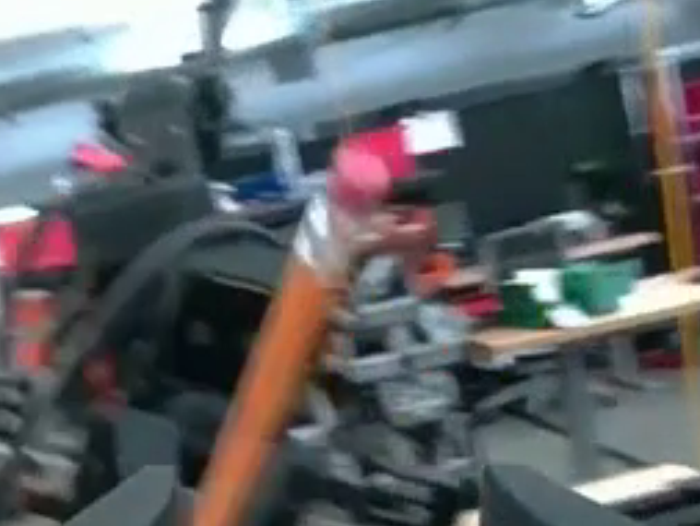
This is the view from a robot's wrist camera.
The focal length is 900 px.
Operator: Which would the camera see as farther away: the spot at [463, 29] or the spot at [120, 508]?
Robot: the spot at [463, 29]
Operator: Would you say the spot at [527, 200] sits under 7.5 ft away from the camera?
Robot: no
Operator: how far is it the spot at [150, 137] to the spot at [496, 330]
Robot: approx. 6.7 ft
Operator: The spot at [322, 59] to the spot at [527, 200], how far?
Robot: approx. 4.3 ft
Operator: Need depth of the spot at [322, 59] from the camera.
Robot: approx. 15.9 ft
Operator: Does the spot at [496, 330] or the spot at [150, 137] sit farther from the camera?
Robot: the spot at [496, 330]
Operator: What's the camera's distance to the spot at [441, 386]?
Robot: approx. 7.4 ft
